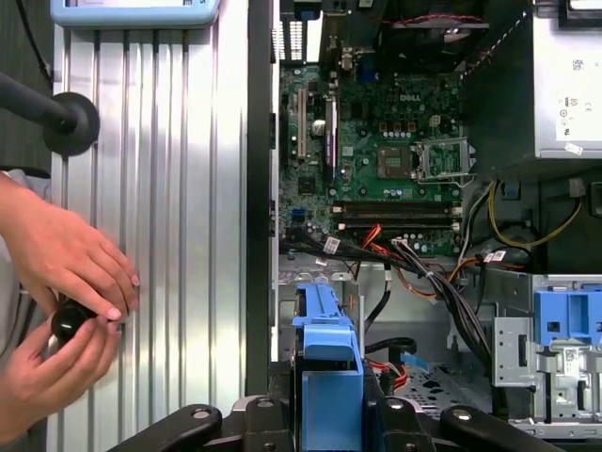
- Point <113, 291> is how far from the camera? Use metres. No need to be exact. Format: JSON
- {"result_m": 0.45}
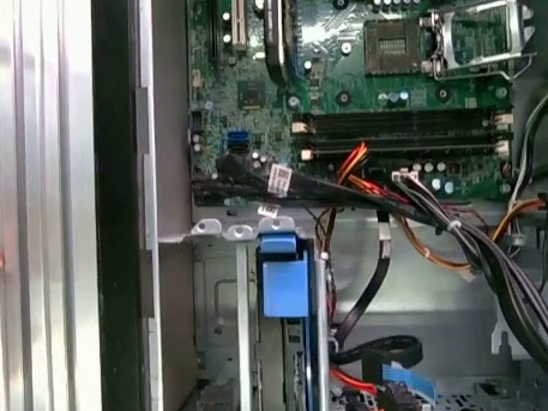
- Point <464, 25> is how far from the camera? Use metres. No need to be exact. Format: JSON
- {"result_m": 0.36}
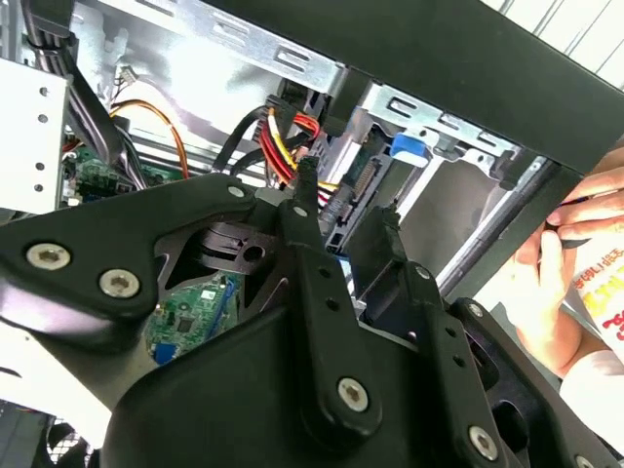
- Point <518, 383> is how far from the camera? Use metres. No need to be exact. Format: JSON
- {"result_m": 0.09}
